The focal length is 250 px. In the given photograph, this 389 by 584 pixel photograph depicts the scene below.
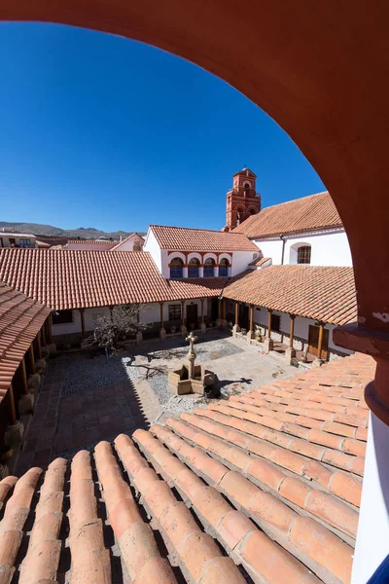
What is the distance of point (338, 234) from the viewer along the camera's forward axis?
12.5 metres

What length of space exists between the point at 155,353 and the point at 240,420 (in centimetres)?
948

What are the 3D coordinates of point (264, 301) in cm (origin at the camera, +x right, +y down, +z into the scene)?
(335, 45, 1222)

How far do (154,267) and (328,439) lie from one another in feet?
47.9

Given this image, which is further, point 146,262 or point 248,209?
point 248,209

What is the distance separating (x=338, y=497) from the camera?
183 cm

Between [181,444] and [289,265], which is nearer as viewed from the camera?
[181,444]

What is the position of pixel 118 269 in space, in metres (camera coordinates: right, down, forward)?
(-4.55, -1.36, 15.09)

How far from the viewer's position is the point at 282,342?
13.4 metres

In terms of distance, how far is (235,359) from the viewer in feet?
38.7

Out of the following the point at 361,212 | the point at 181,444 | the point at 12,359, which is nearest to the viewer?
the point at 361,212

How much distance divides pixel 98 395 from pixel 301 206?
53.4ft

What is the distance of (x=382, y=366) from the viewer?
3.72 feet

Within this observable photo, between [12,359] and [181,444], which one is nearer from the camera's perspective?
[181,444]

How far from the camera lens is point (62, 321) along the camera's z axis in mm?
13188

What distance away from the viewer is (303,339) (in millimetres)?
12188

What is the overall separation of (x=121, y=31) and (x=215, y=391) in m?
9.15

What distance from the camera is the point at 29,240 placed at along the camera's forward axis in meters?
40.9

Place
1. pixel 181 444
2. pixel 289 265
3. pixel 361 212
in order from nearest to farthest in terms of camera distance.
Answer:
pixel 361 212 → pixel 181 444 → pixel 289 265

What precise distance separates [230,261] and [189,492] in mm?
16133

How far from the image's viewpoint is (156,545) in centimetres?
167

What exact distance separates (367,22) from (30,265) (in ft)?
50.9

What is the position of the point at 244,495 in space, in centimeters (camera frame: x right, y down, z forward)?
(39, 159, 198)
